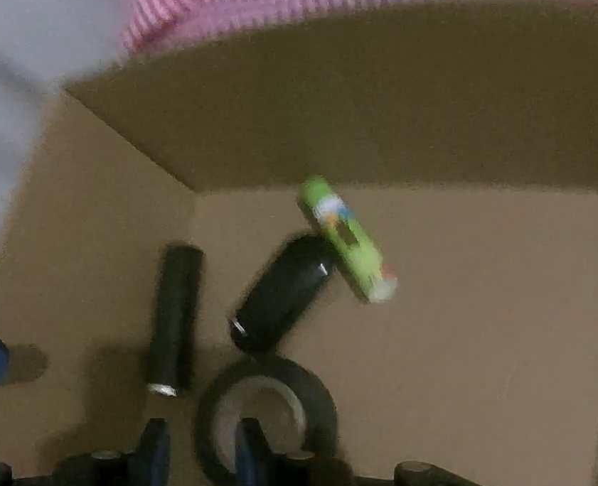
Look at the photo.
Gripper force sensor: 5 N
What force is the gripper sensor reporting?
5 N
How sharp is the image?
It is rather blurry and grainy.
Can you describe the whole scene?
The camera looks down into an open cardboard box containing a green tube, two black cylinders and a dark ring that looks like a roll of tape. Dark gripper parts show along the bottom edge. Beyond the box's far wall there is some pink and white patterned fabric.
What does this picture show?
A cardboard box seen from above, holding a roll of dark tape, two black cylindrical objects and a small green tube.
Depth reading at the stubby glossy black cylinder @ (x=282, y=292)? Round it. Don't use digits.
Twenty-three centimetres.
